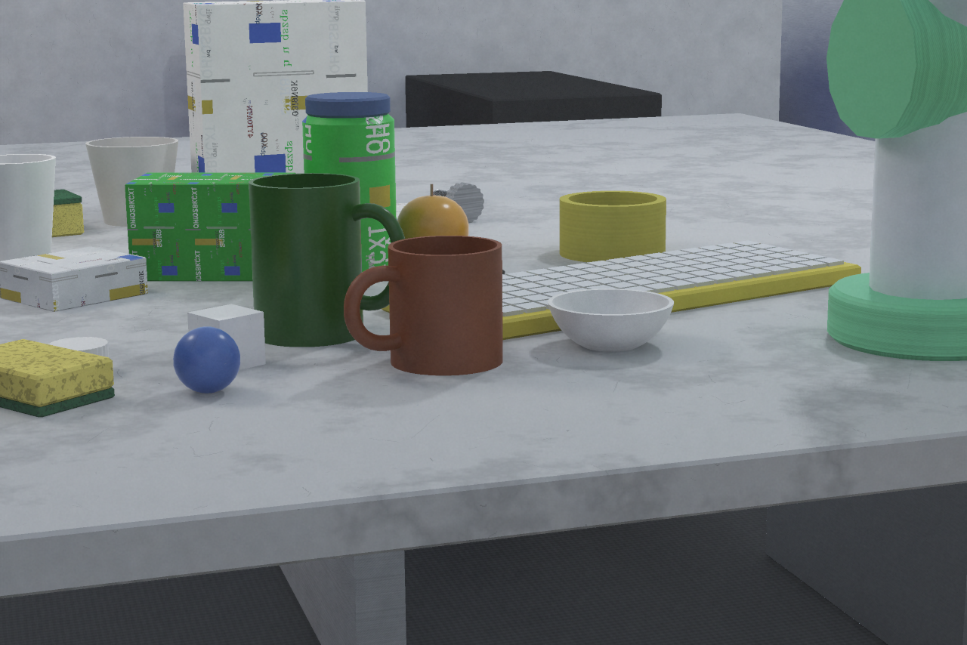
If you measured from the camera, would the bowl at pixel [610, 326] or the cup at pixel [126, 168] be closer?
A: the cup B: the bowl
B: the bowl
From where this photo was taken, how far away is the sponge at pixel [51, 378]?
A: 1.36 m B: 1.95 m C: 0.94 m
C: 0.94 m
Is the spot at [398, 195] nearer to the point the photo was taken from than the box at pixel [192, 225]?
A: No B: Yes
A: No
